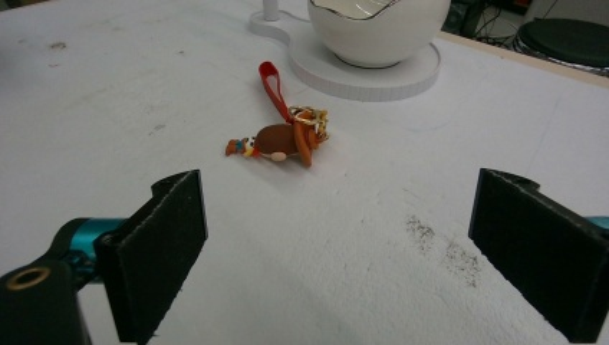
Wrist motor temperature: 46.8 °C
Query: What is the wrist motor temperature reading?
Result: 46.8 °C
Query: The keychain at pixel x=283, y=140 — depth? (in inches)
Result: 8.9
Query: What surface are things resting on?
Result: A white, scuffed tabletop
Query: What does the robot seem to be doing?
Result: It seems to be reaching with an open gripper to pick up the small item in front of it.
Query: The spot at x=217, y=316 is how far from the camera? (in inches)
Result: 6.2
Query: depth from camera for the spot at x=529, y=236
(in inches)
Result: 3.0
Query: How much farther from the viewer is the spot at x=540, y=128 than the spot at x=579, y=176? (in inches)
Result: 1.6
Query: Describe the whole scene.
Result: A brown figure-like charm with a red strap and a gold-coloured chain lies on a scuffed white table, between the two black pads of an open gripper. Behind it, a white bowl-like object with a dark line along its rim sits on a pale base. Some cables and a dark round object are visible beyond the table's edge.
